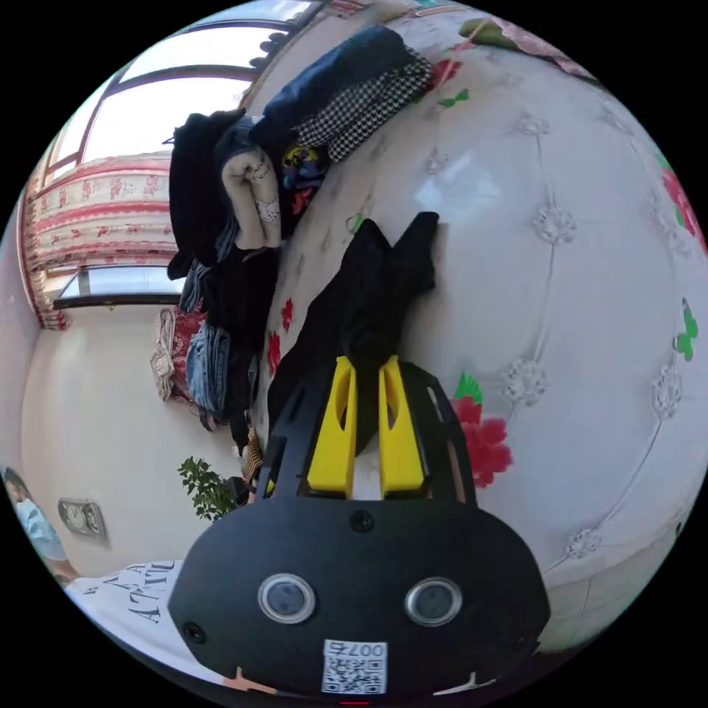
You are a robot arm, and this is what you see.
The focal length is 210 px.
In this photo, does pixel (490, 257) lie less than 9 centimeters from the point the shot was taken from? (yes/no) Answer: No.
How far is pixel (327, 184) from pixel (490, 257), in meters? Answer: It comes to 0.474 meters.
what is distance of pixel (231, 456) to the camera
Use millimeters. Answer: About 1528 millimeters from the camera.
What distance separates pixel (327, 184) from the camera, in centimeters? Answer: 41.0 centimeters.
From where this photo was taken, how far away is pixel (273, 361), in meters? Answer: I'd say 0.715 meters.
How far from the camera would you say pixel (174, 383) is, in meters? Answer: Approximately 1.351 meters.
